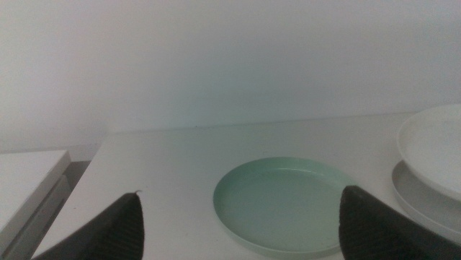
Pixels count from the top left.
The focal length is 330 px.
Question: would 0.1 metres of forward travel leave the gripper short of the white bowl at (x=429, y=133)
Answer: Yes

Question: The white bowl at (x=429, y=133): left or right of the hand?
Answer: Right, that's it.

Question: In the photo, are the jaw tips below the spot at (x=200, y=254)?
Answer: No.

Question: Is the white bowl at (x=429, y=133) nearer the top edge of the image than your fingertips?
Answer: Yes.

